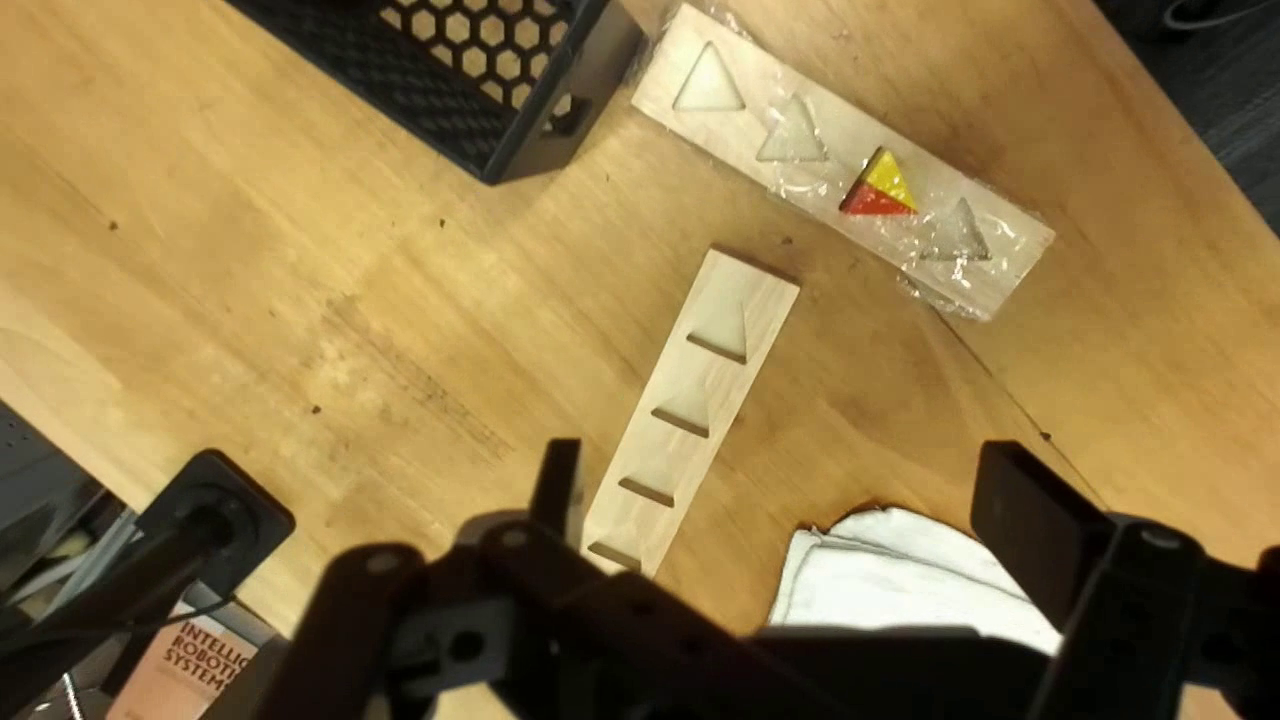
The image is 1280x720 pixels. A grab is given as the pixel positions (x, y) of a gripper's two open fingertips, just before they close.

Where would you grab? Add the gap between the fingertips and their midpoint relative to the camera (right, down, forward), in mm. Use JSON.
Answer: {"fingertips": [[622, 392], [737, 442]], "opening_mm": 73, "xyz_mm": [22, 31, 425]}

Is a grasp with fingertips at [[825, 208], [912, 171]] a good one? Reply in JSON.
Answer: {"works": true}

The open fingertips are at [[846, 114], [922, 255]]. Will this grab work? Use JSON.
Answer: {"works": true}

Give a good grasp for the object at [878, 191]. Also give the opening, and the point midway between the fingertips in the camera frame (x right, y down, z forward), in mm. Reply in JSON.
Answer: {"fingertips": [[838, 236], [907, 135]], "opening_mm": 57, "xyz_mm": [113, -87, 361]}

